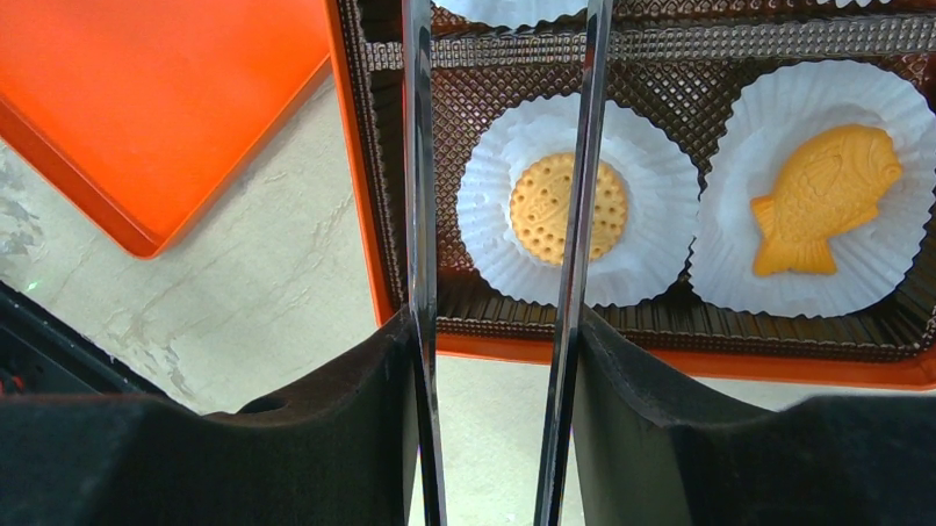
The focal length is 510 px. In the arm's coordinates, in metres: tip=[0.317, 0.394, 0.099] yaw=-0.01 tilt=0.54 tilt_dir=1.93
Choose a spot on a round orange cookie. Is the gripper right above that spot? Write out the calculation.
Round orange cookie: at (541, 189)
Where the gripper would land: (531, 230)
Offset right in the image ≈ 0.003 m
Offset up in the image ≈ 0.017 m
Image right, in the arm's axes = (cos(yaw), sin(yaw)) = (cos(-0.01), sin(-0.01)) = (1.000, -0.010)
Image up, in the arm's axes = (-sin(yaw), cos(yaw)) = (0.010, 1.000)
Move = offset right × image right + offset up × image up = 0.003 × (1.000, -0.010) + 0.017 × (0.010, 1.000) = (0.003, 0.017) m
Goal = tip + move = (0.317, 0.394) + (0.003, 0.017) = (0.320, 0.411) m
Length of the move = √(0.003² + 0.017²) = 0.017 m
Lined up (within 0.02 m)? 0.017 < 0.02, so yes
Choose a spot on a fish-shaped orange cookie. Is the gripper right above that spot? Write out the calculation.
Fish-shaped orange cookie: at (839, 172)
Where the gripper would land: (531, 230)
Offset right in the image ≈ 0.108 m
Offset up in the image ≈ 0.031 m
Image right, in the arm's axes = (cos(yaw), sin(yaw)) = (cos(-0.01), sin(-0.01)) = (1.000, -0.010)
Image up, in the arm's axes = (-sin(yaw), cos(yaw)) = (0.010, 1.000)
Move = offset right × image right + offset up × image up = 0.108 × (1.000, -0.010) + 0.031 × (0.010, 1.000) = (0.108, 0.030) m
Goal = tip + move = (0.317, 0.394) + (0.108, 0.030) = (0.425, 0.424) m
Length of the move = √(0.108² + 0.030²) = 0.112 m
Lined up (within 0.02 m)? 0.112 ≥ 0.02, so no
